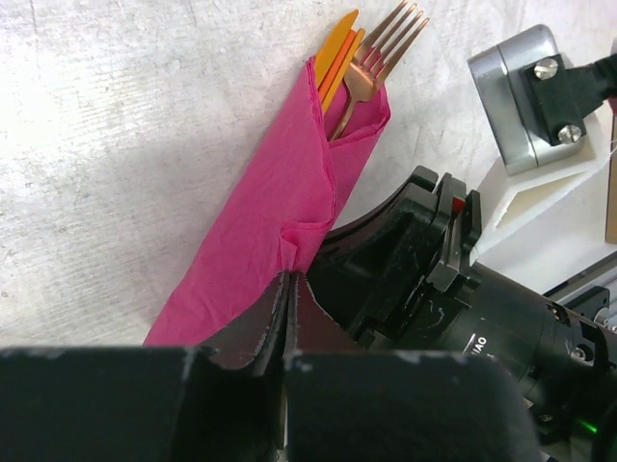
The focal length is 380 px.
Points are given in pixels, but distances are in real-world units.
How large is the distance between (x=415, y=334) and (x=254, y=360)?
0.08 m

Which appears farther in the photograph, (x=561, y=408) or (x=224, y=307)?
(x=224, y=307)

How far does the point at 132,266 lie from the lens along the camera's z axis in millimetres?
200

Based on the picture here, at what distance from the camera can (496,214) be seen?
0.394 feet

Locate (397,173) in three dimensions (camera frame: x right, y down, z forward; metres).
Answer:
(0.063, -0.042, 0.261)

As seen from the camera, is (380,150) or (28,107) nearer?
(28,107)

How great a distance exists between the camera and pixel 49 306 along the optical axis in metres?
0.19

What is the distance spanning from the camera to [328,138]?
0.23 metres

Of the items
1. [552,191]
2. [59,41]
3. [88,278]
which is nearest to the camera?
[552,191]

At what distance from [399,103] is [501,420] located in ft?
0.81

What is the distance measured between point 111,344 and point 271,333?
0.521 feet

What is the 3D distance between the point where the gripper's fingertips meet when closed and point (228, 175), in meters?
0.09

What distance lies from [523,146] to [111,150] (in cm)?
17.7

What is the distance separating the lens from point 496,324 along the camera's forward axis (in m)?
0.14

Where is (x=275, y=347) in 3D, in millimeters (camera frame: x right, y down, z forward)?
(-6, 23, 76)

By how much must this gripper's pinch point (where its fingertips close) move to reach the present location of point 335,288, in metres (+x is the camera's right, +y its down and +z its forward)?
(0.017, 0.004, 0.001)

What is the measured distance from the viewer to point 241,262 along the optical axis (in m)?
0.18

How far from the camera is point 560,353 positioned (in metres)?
0.13

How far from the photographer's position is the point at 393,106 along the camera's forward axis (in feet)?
0.81

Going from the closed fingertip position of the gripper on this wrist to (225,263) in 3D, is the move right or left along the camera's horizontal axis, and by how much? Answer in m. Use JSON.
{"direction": "left", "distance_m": 0.034}

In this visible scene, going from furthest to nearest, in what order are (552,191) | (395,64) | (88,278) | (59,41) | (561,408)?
1. (395,64)
2. (88,278)
3. (59,41)
4. (561,408)
5. (552,191)

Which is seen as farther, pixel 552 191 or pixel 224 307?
pixel 224 307

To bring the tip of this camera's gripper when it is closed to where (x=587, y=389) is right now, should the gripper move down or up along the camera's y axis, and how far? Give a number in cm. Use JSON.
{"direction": "down", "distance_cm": 3.6}

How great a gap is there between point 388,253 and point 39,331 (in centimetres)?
17.6

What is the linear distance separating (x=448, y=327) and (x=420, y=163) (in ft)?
0.53

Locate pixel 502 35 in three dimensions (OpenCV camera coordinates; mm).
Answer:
(144, -147, 276)

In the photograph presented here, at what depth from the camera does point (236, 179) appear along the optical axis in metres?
0.21
